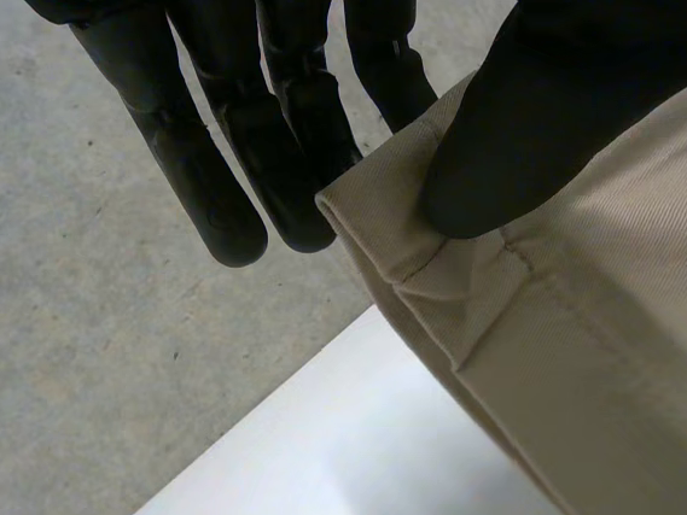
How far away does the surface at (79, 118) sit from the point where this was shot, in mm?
around 472 mm
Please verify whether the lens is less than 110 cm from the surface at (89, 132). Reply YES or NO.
YES
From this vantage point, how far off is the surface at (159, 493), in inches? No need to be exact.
around 19 in
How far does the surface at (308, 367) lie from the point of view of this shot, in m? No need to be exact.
around 0.52 m
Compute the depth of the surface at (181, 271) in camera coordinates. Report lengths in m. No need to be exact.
around 0.50 m
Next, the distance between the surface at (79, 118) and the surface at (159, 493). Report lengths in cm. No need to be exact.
around 39 cm
